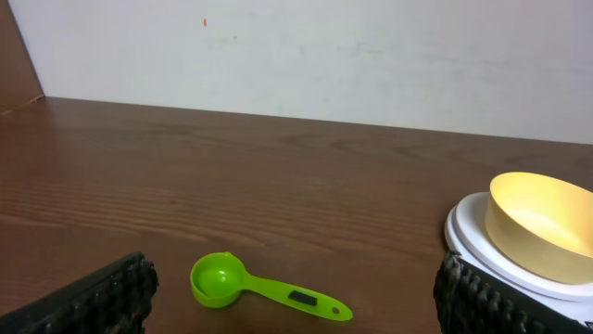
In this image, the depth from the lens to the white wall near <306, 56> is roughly 55.2 centimeters.
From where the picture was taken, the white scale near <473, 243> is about 29.3 centimeters away.
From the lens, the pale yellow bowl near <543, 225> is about 31.3 centimeters away.
